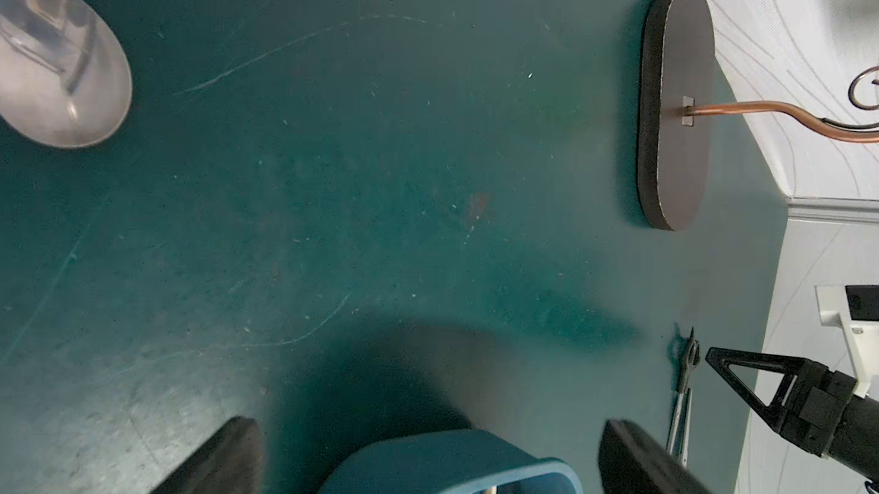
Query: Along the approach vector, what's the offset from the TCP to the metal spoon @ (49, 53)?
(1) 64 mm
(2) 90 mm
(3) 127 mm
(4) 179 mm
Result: 1
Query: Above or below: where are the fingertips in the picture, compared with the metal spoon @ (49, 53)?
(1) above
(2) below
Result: 2
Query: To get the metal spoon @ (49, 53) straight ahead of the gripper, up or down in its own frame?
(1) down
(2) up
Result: 2
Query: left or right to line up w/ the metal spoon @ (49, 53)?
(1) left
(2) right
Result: 1
